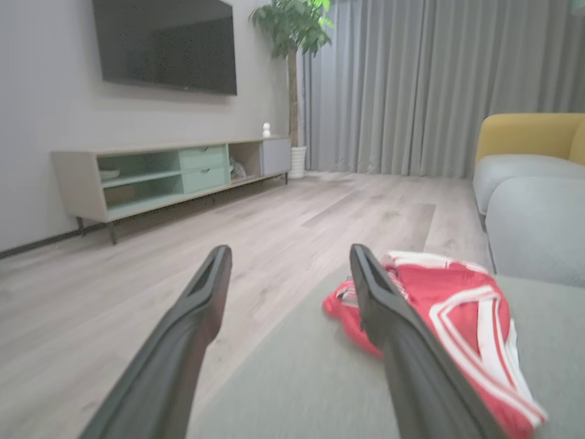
est. distance the spot at [244, 52] to the spot at [262, 158] (m)	1.08
est. distance the spot at [290, 175] to the spot at [317, 326] (m)	3.25
est. distance the spot at [348, 297] to the spot at [17, 331] (m)	1.19
the spot at [262, 158] z distance from camera (m)	2.77
the spot at [244, 52] depth value (m)	2.91
the spot at [551, 97] distance to camera (m)	2.92
